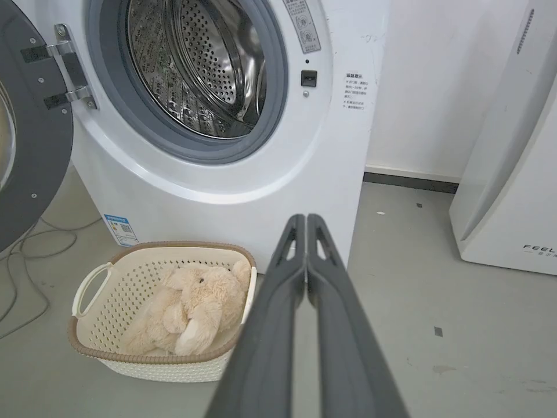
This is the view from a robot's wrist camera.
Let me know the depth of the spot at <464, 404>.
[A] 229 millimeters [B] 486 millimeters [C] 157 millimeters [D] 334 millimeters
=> [B]
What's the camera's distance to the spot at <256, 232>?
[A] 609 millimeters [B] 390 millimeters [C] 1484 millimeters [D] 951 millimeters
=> [A]
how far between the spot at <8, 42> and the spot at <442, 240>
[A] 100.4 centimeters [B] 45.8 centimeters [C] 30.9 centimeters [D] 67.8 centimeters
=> [A]
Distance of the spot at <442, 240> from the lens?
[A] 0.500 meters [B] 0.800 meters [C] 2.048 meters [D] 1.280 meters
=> [B]
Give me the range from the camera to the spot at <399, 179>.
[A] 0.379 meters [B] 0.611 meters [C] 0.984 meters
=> [C]
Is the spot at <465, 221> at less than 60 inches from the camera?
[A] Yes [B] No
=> [A]
